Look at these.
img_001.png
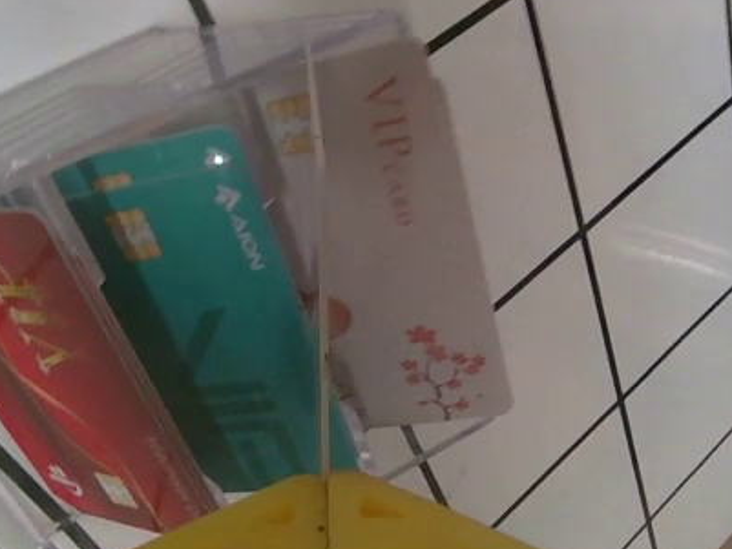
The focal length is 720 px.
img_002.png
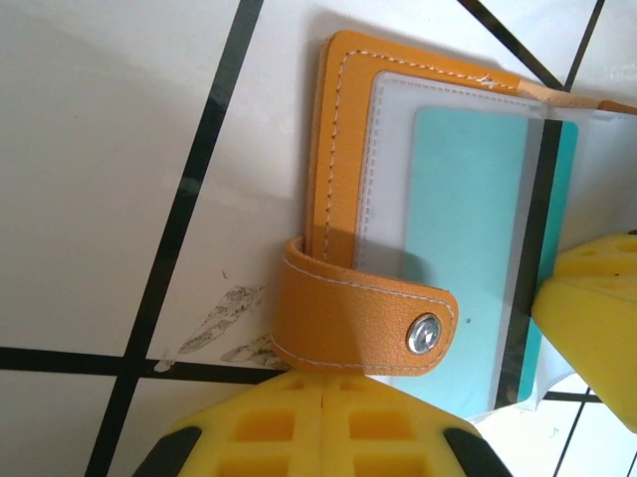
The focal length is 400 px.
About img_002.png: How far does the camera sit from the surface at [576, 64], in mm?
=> 122
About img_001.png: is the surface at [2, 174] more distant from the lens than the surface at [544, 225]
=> nope
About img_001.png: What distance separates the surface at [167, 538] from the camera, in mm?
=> 73
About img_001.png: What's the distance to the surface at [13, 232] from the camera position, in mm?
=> 114
